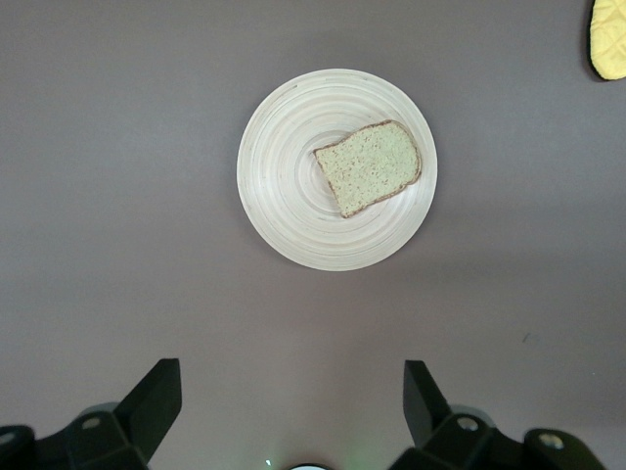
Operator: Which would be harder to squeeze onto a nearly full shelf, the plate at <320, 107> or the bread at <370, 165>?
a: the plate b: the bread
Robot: a: the plate
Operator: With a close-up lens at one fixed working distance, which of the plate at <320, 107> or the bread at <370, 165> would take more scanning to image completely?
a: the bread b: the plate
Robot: b: the plate
